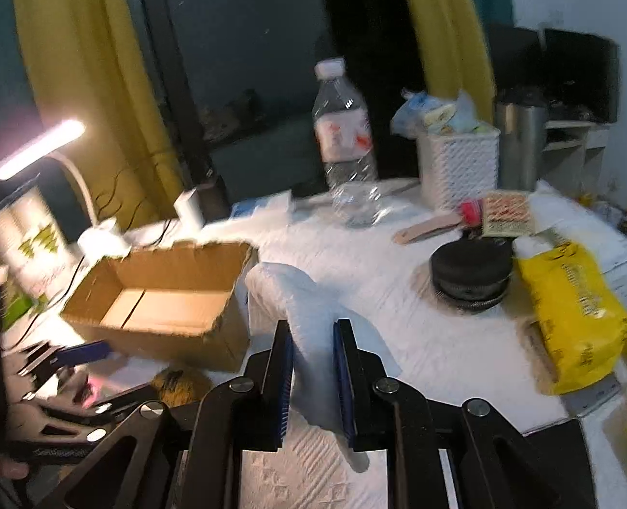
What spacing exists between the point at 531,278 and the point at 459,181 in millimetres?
186

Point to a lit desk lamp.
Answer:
[42,146]

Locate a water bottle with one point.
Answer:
[345, 141]

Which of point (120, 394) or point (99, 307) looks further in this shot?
point (99, 307)

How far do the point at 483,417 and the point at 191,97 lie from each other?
883 mm

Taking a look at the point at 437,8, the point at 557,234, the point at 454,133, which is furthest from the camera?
the point at 437,8

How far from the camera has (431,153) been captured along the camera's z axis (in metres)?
0.356

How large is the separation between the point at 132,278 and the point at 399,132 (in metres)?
0.485

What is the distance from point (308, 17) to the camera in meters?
0.705

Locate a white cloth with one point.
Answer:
(307, 320)

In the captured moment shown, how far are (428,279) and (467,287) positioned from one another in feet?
0.236

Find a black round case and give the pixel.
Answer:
(470, 277)

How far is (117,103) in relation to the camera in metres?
0.500

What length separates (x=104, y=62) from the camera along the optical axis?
17.37 inches

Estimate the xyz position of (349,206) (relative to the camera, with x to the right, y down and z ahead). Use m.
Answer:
(0.049, -0.065, 0.394)

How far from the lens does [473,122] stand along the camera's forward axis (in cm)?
33.4

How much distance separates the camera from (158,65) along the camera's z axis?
24.07 inches

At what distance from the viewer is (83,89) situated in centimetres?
41.6

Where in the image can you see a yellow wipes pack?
(572, 315)

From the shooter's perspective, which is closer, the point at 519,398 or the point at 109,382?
the point at 519,398

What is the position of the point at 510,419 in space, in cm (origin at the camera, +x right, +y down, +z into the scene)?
(14.7, 12.4, 16.0)

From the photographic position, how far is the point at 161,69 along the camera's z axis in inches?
24.36
